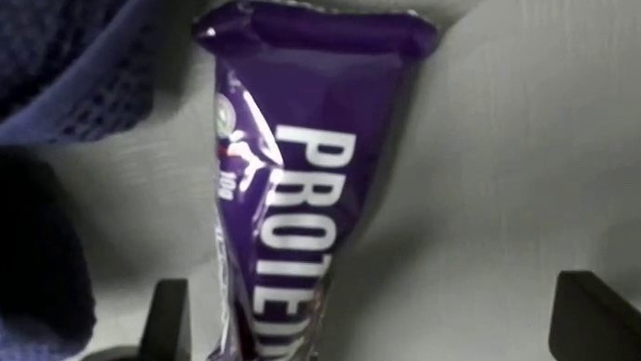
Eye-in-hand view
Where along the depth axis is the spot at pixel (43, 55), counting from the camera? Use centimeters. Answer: The camera is 12.3 cm from the spot at pixel (43, 55).
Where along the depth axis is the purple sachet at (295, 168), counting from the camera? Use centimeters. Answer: The camera is 14.2 cm from the purple sachet at (295, 168).
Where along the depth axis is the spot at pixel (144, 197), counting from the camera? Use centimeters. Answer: The camera is 16.9 cm from the spot at pixel (144, 197).
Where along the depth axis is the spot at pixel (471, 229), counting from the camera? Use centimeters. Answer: The camera is 17.3 cm from the spot at pixel (471, 229).
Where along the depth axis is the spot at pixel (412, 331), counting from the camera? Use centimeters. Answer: The camera is 18.7 cm from the spot at pixel (412, 331).
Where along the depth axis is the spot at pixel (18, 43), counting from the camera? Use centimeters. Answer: The camera is 11.8 cm from the spot at pixel (18, 43).
